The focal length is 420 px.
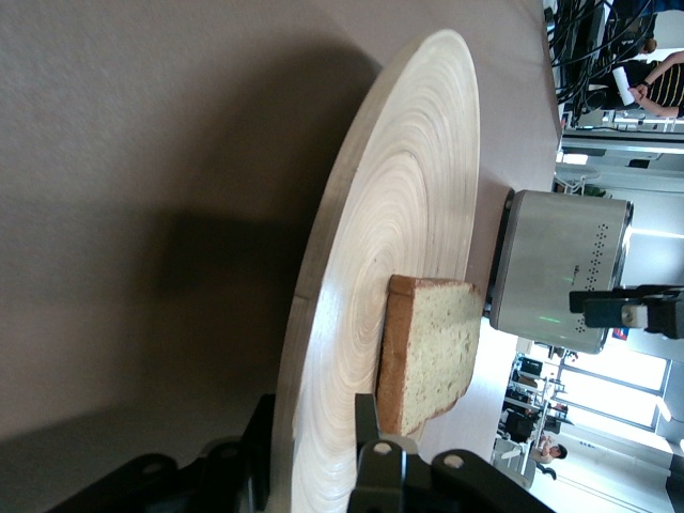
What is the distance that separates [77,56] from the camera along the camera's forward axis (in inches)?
4.52

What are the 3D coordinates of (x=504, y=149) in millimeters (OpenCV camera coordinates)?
(236, -166, 610)

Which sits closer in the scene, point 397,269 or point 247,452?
point 247,452

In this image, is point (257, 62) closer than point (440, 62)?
Yes

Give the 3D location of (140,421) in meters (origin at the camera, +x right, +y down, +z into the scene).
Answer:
(-0.077, 0.061, 0.155)

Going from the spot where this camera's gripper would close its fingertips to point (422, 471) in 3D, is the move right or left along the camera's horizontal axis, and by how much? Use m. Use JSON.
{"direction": "right", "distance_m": 0.032}

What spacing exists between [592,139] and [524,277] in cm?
76.2

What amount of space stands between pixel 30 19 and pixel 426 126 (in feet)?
0.652

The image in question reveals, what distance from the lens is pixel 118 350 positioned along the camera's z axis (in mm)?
142

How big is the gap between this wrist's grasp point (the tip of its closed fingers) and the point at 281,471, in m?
0.041

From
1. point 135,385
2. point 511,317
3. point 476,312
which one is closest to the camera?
point 135,385

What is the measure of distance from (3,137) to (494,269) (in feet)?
2.160

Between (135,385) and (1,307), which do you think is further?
(135,385)

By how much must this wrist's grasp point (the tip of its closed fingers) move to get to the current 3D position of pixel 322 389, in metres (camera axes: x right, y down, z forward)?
(-0.001, 0.000, 0.036)

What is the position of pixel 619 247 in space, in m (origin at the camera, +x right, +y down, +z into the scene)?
(0.399, -0.020, 0.598)

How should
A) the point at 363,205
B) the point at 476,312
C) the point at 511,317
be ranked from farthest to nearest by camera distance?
the point at 511,317 > the point at 476,312 > the point at 363,205

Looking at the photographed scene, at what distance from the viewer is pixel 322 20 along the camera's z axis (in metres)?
0.202

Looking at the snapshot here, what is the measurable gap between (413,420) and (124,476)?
21.8cm

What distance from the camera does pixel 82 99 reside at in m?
0.118

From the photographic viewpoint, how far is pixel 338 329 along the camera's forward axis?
0.214 meters

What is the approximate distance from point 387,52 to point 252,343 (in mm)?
197

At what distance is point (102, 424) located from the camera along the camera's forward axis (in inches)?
5.59

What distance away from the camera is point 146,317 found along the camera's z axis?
0.490ft

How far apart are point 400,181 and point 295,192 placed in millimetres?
74

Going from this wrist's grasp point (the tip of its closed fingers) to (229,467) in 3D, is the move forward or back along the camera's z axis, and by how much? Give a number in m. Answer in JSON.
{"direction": "back", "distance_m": 0.054}

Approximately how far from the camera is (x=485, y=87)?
46.1 centimetres

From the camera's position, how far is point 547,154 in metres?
1.024
